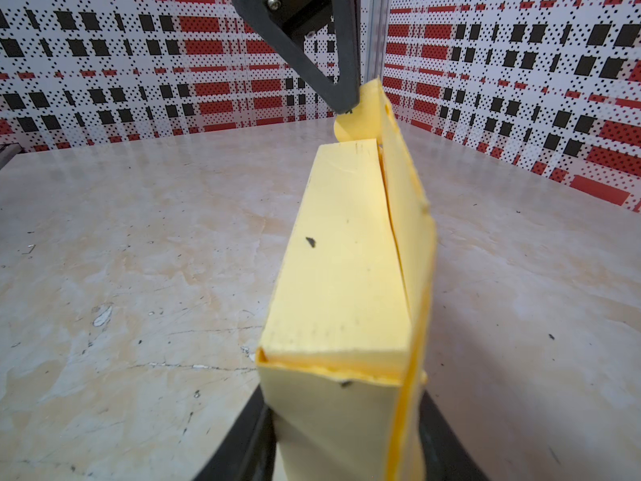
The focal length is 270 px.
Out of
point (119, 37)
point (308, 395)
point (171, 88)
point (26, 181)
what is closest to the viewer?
point (308, 395)

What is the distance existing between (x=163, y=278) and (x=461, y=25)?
2.048ft

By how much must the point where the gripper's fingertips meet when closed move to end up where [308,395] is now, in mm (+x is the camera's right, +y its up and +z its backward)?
(-7, 12, 27)

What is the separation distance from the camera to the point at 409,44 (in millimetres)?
596

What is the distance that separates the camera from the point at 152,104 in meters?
0.538

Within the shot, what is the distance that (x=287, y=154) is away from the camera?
46.0cm

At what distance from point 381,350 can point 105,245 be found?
0.301 m

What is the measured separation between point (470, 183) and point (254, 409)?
39.4 cm

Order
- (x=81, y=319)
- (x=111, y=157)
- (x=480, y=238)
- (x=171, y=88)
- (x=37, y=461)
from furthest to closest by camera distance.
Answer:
(x=171, y=88), (x=111, y=157), (x=480, y=238), (x=81, y=319), (x=37, y=461)

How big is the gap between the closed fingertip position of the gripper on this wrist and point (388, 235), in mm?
54

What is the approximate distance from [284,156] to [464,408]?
0.398 meters

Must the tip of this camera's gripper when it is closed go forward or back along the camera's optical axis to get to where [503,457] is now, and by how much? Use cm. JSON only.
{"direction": "forward", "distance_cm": 3.7}

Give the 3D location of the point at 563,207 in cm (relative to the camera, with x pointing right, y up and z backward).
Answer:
(30.2, 3.9, -31.9)

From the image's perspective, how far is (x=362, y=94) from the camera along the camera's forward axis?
0.527 feet

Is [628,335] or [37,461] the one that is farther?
[628,335]

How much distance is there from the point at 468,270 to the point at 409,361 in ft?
0.678

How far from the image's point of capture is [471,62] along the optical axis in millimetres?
493

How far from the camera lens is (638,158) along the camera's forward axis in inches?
13.33

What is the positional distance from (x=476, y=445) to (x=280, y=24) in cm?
24.0

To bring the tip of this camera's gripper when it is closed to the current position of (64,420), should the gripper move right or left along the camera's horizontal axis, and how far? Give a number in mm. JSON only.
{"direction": "left", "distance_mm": 140}

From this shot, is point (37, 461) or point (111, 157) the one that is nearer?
point (37, 461)

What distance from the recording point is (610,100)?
345 mm

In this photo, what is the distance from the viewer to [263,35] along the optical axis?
15.0 centimetres

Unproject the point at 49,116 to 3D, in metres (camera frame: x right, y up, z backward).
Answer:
(-0.467, 0.201, -0.487)

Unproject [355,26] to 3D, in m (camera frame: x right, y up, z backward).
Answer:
(0.019, 0.109, -0.144)

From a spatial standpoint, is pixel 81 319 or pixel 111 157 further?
pixel 111 157

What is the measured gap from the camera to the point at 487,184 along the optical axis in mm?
365
